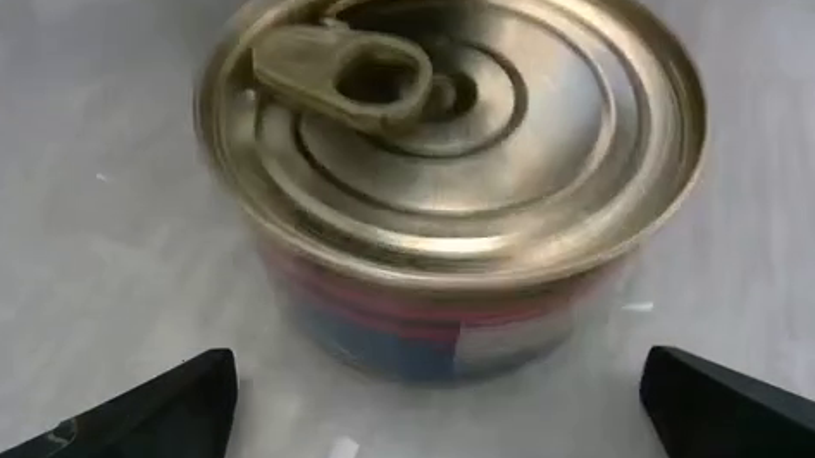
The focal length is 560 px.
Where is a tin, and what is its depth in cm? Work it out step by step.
Location: (447, 166)
Edge pixels: (223, 179), (693, 179)
Apparent size = 693 - 223 = 470 px
Real size ≈ 7.1 cm
Distance from the camera = focal length * real size / apparent size = 560 * 7.1 / 470 = 8.5 cm
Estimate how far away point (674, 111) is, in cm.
9.1
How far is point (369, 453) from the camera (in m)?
0.11
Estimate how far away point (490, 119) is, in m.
0.09
